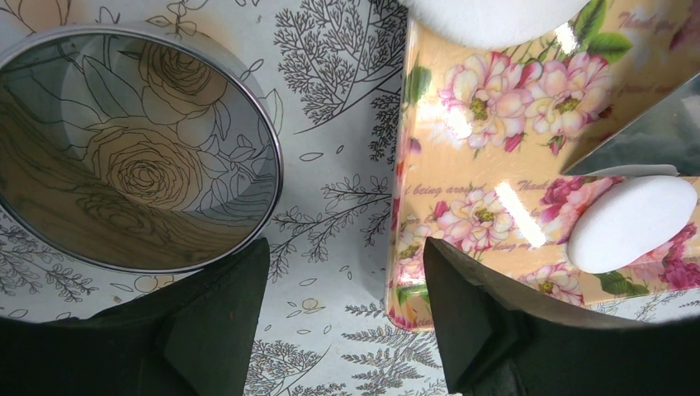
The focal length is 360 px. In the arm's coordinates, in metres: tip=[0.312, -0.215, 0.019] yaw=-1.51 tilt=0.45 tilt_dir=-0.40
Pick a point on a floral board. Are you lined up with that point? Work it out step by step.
Floral board: at (511, 109)
Spot straight below the gripper: (342, 235)
Error right in the image ≈ 0.066 m
Error up in the image ≈ 0.054 m
Image right, in the arm's axes = (cos(yaw), sin(yaw)) = (cos(-1.51), sin(-1.51)) = (0.061, -0.998)
Image up, in the arm's axes = (-sin(yaw), cos(yaw)) = (0.998, 0.061)
Move = error right · image right + error up · image up = 0.066 · (0.061, -0.998) + 0.054 · (0.998, 0.061) = (0.058, -0.063) m
Goal = tip + move = (0.312, -0.215) + (0.058, -0.063) = (0.370, -0.278) m
Length of the move = √(0.058² + (-0.063)²) = 0.086 m
Lined up (within 0.02 m)? 0.086 ≥ 0.02, so no
